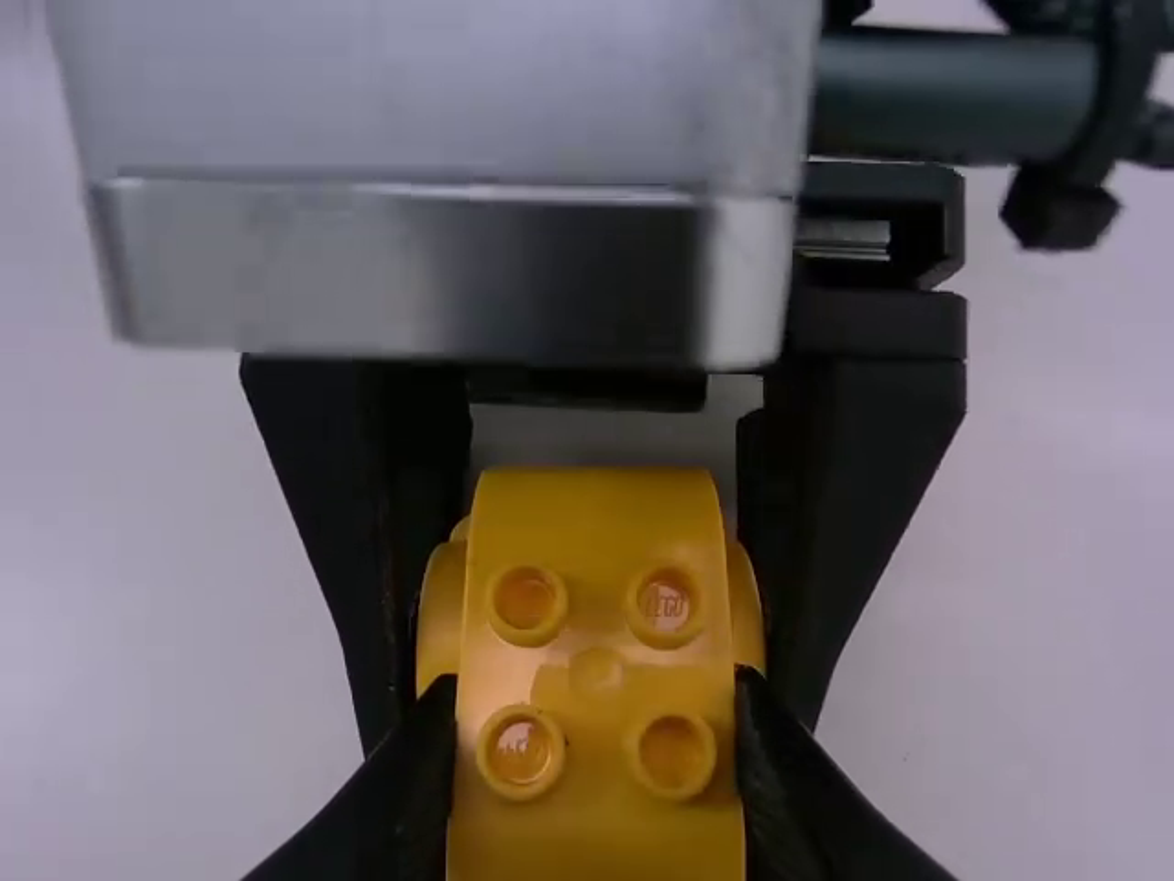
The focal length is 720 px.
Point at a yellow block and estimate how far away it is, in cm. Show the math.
Position in the image: (589, 606)
Opposite edges: (419, 674), (732, 674)
Size in the image = 732 - 419 = 313 px
Physical size ≈ 4.2 cm
Distance = focal length * physical size / size in the image = 720 * 4.2 / 313 = 9.7 cm
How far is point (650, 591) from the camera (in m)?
0.09
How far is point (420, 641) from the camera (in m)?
0.10
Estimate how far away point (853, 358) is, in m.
0.09
